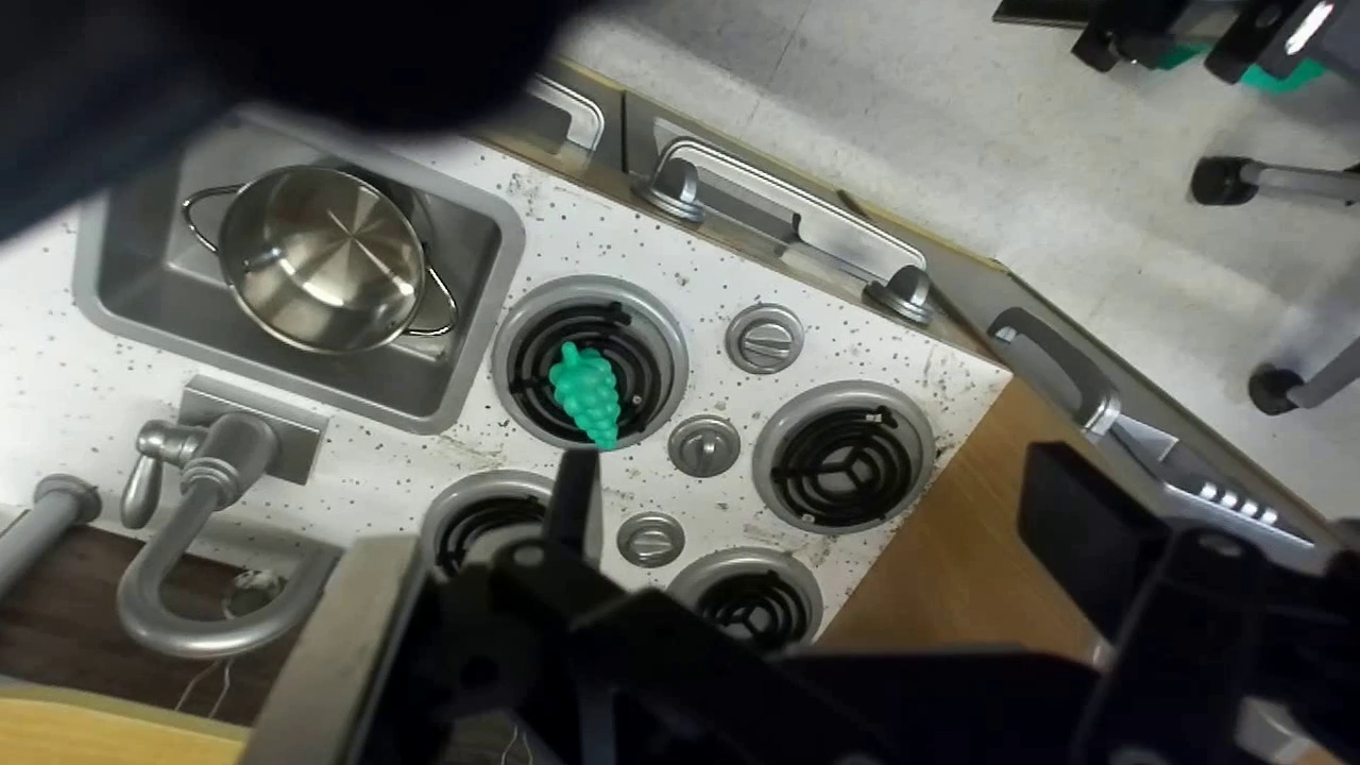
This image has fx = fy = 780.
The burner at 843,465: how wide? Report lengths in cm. Approximately 10.1 centimetres
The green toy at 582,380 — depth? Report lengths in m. Approximately 0.489 metres
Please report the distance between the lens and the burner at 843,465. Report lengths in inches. Approximately 22.5 inches
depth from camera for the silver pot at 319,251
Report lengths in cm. Approximately 55.3 centimetres
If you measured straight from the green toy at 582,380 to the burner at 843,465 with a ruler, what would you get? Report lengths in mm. Approximately 209 millimetres
